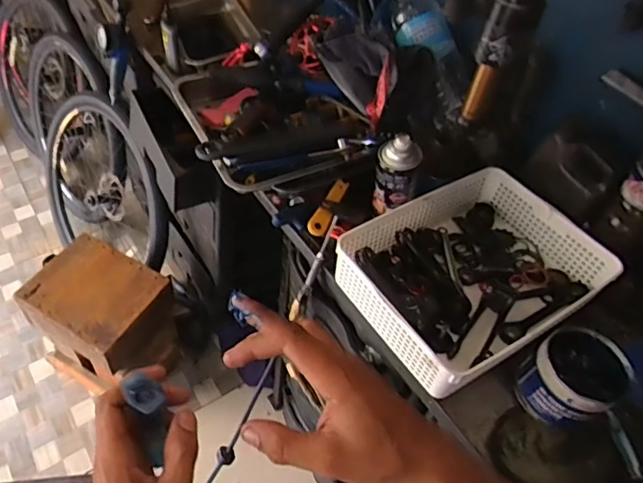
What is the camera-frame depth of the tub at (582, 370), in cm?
67.5
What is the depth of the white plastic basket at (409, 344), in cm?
76.3
